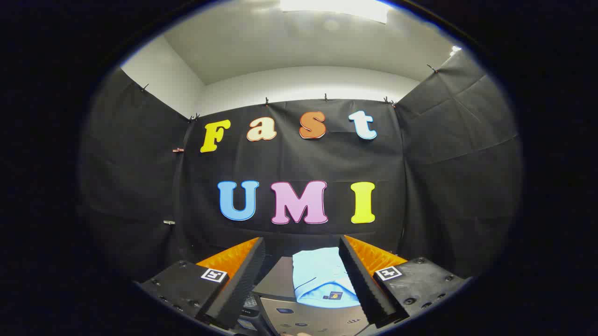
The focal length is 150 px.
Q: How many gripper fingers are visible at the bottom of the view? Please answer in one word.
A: Two
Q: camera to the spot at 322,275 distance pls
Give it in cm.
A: Approximately 34.7 cm
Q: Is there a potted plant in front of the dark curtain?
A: No, there is not.
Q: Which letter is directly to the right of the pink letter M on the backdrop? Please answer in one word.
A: I
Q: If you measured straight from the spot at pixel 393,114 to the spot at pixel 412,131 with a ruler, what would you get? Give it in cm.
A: Approximately 28.5 cm
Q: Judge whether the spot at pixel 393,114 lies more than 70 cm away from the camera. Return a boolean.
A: True
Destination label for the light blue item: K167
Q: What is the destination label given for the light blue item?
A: K167
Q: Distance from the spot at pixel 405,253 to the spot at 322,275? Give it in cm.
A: Approximately 76.0 cm
